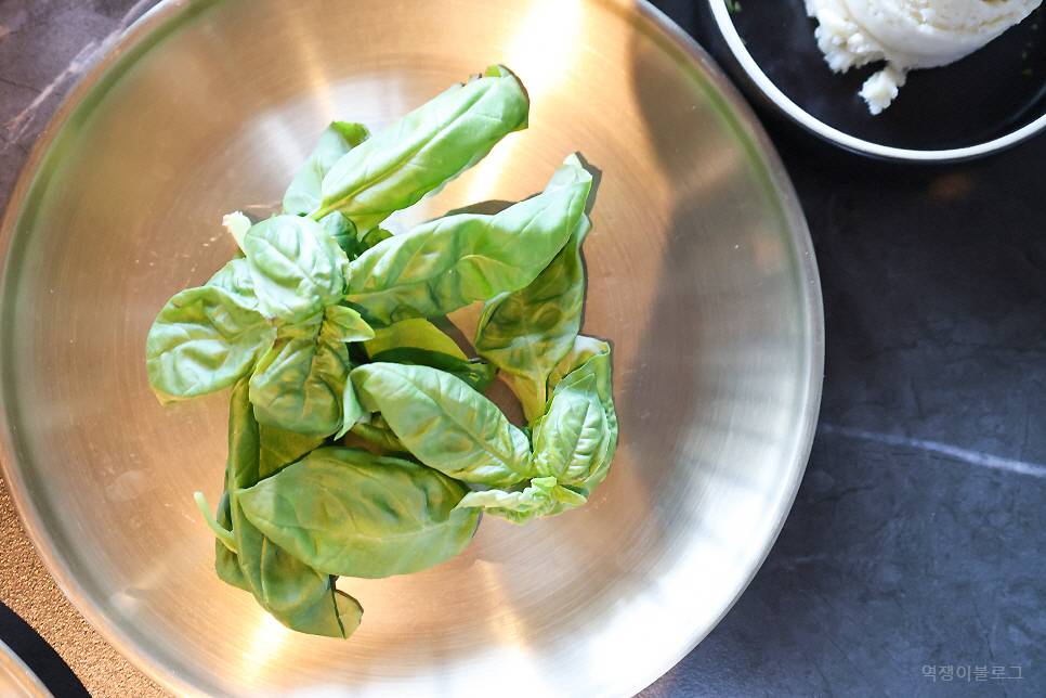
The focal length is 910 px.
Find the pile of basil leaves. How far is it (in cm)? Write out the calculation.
Pixel: (389, 361)
Opposite edges: (272, 612), (519, 83)
Size in the image = sqrt((519 - 272)^2 + (612 - 83)^2) = 584 px
True size: about 15.7 cm
Distance = focal length * true size / size in the image = 910 * 15.7 / 584 = 24.5 cm
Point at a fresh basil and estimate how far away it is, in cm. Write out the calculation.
Pixel: (271, 560)
Opposite edges: (234, 387), (316, 634)
Size in the image = sqrt((316 - 234)^2 + (634 - 387)^2) = 260 px
True size: about 7.2 cm
Distance = focal length * true size / size in the image = 910 * 7.2 / 260 = 25.2 cm
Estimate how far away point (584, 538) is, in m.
0.29
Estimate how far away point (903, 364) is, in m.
0.31
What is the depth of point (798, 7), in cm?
28.4
